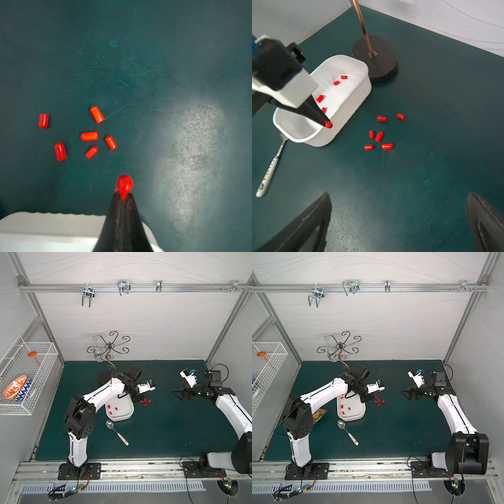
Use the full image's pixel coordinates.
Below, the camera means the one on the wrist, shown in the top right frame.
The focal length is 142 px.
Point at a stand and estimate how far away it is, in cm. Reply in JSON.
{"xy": [377, 60], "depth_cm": 46.3}
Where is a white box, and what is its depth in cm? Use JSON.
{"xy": [357, 97], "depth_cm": 37.3}
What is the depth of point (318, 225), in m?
0.081
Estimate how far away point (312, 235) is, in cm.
7.9
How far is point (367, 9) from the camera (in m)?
0.713
